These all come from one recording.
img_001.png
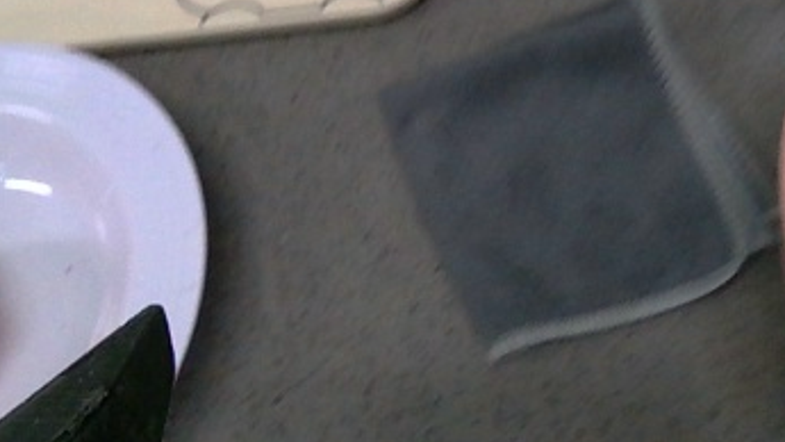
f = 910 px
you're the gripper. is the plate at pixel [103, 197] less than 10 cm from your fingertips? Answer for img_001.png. No.
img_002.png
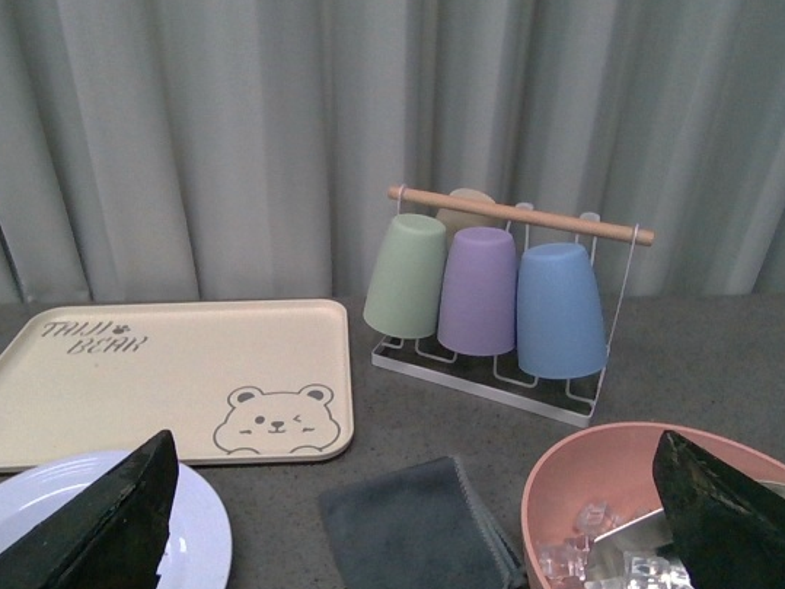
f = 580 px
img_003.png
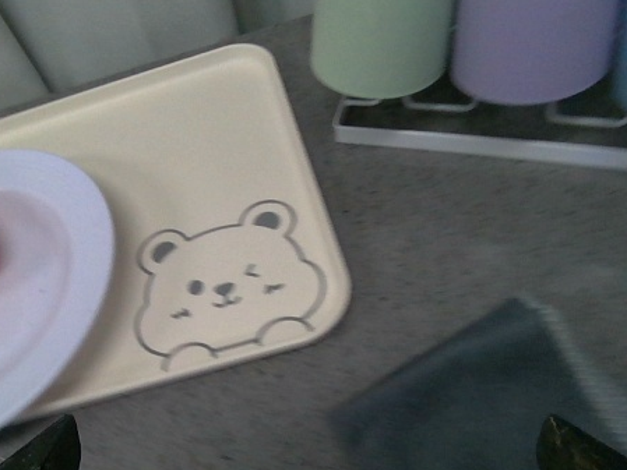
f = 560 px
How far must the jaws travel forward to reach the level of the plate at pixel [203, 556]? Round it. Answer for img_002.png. 18 cm.
